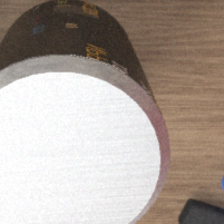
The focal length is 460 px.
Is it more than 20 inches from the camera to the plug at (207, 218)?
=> no
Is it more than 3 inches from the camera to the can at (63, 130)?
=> yes
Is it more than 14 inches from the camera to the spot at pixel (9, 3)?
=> no
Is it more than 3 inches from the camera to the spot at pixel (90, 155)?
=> yes
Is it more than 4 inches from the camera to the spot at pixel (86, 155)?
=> yes
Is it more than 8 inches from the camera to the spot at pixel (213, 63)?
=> yes
